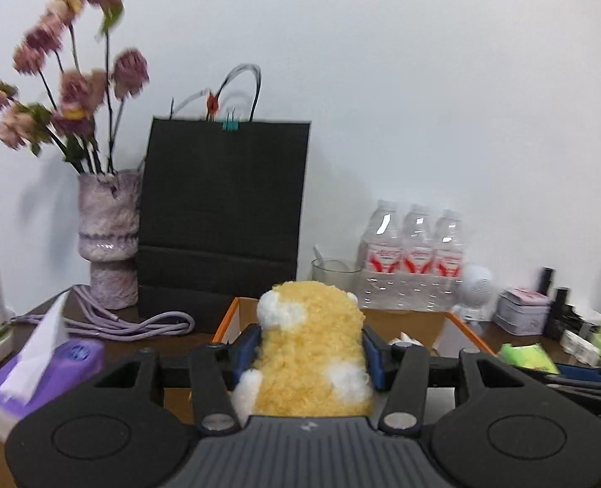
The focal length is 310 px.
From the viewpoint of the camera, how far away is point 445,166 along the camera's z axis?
52.2cm

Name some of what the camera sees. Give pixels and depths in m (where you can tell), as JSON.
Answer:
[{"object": "purple tissue box", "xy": [41, 376]}, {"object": "black paper bag", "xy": [222, 221], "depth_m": 0.440}, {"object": "purple cable", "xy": [124, 325]}, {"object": "cardboard box", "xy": [412, 321], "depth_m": 0.443}]

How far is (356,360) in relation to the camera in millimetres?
114

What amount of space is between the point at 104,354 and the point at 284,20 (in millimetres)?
625

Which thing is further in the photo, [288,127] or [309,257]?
[309,257]

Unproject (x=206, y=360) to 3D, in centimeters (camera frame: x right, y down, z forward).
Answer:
(-3.0, 3.6, 9.0)

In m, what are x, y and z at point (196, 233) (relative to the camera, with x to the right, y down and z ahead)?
(-0.153, -0.016, 0.441)

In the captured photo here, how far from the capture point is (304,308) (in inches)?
5.29

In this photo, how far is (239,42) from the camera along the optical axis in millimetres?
482

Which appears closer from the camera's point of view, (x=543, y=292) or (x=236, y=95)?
(x=236, y=95)

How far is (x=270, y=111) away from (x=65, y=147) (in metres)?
0.367

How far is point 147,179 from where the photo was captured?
1.391ft

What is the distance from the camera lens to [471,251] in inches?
21.82

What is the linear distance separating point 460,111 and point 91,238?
0.696 m

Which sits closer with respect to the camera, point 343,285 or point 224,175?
point 224,175

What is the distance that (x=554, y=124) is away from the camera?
48.9 centimetres

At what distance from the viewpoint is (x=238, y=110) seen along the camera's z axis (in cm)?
50.7

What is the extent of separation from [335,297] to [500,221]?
562 mm
